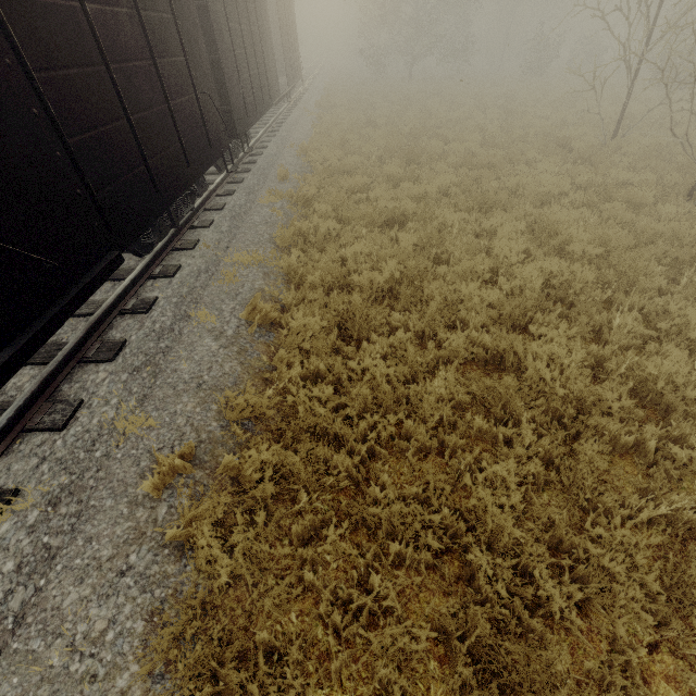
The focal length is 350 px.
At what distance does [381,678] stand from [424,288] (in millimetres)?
4604

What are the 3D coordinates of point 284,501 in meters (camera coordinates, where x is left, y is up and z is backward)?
(0.66, -1.59, -3.60)

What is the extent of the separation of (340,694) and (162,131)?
269 inches

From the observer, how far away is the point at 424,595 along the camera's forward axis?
2955 mm

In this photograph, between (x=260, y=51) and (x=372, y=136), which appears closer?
(x=260, y=51)

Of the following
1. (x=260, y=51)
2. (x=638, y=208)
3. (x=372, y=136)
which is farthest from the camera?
(x=372, y=136)

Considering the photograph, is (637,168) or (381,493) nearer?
(381,493)

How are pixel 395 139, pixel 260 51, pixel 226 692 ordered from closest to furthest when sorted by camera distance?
pixel 226 692 < pixel 260 51 < pixel 395 139

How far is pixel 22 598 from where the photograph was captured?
261 centimetres

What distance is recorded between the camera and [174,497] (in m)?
3.19

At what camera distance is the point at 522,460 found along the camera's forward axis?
3602 millimetres

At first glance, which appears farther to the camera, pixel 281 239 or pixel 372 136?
pixel 372 136

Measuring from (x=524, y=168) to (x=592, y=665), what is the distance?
11.4 meters

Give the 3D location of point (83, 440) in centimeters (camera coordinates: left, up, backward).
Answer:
(269, -95, -354)

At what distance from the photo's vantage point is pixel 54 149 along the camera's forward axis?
323 centimetres

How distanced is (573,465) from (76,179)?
18.5ft

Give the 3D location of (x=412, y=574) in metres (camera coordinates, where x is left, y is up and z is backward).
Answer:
(-0.57, -2.00, -3.07)

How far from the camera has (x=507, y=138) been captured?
12484 mm

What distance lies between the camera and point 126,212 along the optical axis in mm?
4219

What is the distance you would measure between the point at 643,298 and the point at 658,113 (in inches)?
590

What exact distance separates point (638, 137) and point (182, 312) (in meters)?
15.3

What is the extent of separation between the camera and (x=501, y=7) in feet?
92.2

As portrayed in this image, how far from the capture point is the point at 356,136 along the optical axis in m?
14.3
